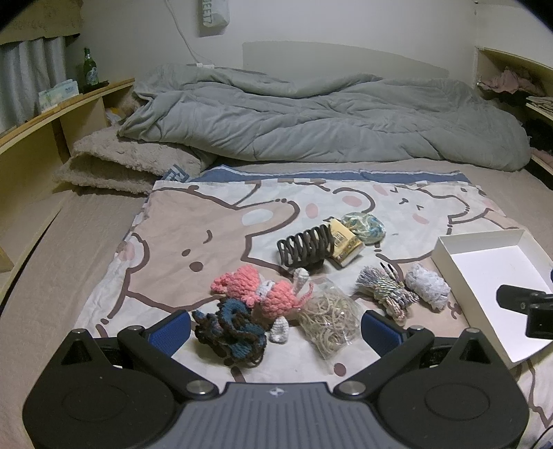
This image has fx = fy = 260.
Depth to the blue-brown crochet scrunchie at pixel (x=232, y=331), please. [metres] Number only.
0.282

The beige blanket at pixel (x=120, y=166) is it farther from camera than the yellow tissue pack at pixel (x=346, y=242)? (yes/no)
Yes.

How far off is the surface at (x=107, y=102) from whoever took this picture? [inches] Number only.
37.1

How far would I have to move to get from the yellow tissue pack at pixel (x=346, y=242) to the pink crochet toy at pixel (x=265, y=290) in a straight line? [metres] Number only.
0.174

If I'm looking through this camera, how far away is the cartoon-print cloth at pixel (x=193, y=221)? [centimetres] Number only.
54.0

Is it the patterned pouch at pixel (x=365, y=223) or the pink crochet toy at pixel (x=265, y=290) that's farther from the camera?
patterned pouch

